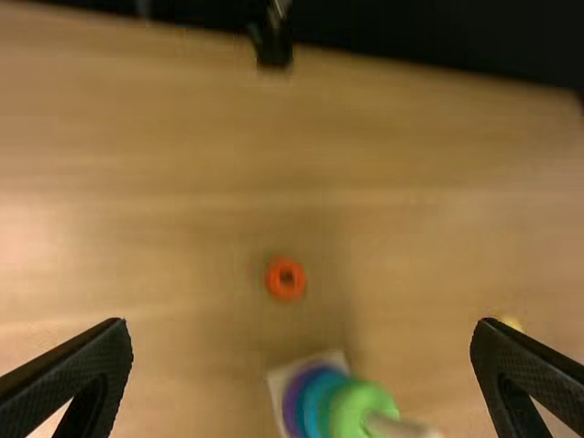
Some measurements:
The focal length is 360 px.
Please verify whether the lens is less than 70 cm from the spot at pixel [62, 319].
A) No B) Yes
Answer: B
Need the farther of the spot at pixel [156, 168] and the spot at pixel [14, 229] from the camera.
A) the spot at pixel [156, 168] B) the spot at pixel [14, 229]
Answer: A
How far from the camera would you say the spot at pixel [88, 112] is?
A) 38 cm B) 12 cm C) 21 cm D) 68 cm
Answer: A
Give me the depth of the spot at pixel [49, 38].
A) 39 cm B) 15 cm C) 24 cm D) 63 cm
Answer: A
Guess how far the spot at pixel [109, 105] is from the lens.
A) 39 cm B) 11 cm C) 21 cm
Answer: A
